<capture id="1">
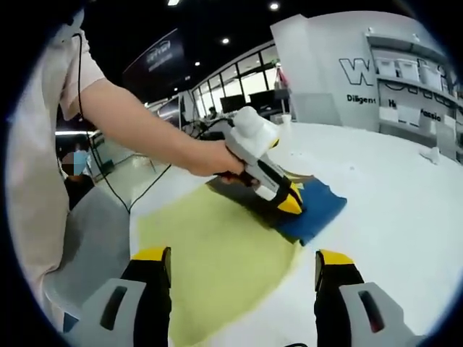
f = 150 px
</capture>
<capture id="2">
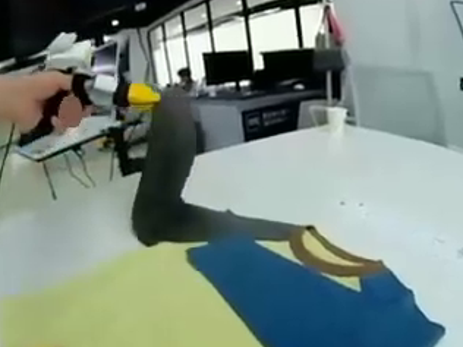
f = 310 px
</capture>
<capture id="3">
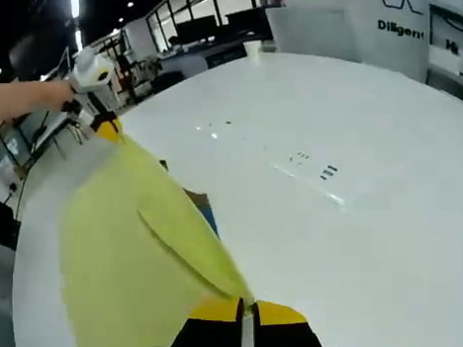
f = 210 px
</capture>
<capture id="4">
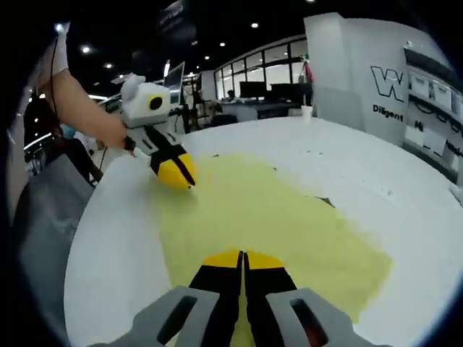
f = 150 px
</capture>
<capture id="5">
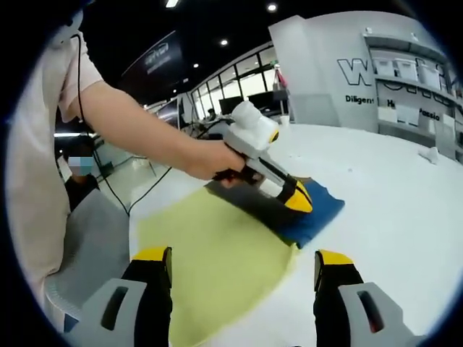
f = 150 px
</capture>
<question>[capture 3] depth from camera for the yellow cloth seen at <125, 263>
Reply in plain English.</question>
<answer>Close to 18.5cm.</answer>
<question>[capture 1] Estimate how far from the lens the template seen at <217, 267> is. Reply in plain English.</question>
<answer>Roughly 21.4cm.</answer>
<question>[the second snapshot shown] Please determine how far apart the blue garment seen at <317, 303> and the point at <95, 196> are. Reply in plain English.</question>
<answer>I get 55.1cm.</answer>
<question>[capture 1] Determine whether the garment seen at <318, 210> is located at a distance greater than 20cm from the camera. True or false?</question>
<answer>true</answer>
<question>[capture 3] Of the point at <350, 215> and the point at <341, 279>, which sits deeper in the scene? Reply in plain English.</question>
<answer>I'd go with the point at <350, 215>.</answer>
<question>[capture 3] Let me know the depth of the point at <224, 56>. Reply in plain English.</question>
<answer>197.6cm or so.</answer>
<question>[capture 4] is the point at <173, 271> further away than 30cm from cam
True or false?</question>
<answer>false</answer>
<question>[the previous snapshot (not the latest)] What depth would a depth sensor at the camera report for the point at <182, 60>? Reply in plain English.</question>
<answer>The depth is 402.6cm.</answer>
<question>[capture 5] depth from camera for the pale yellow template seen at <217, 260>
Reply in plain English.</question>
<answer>It's 23.2cm away.</answer>
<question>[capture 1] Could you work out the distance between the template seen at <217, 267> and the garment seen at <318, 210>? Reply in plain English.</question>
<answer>Roughly 21.1cm.</answer>
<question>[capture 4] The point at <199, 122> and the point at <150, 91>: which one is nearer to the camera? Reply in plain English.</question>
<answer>The point at <150, 91> sits closer.</answer>
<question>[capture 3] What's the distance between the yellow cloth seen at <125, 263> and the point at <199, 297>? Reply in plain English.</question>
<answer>Straight line: 9.7cm.</answer>
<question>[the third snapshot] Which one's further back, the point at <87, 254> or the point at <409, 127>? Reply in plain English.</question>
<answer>The point at <409, 127> is further away.</answer>
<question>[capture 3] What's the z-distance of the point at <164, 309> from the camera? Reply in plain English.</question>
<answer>I'd estimate 14.1cm.</answer>
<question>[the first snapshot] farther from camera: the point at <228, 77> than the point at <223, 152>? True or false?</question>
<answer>true</answer>
